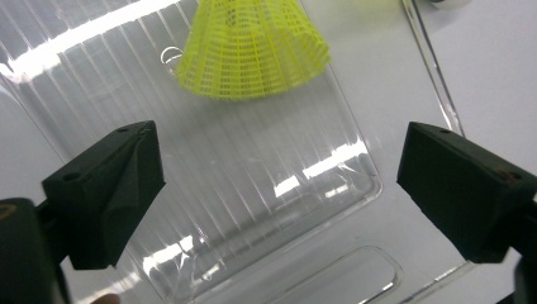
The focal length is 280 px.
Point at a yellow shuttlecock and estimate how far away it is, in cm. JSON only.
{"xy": [256, 48], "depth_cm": 14.1}
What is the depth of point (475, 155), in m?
0.070
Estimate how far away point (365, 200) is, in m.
0.175
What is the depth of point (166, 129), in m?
0.149
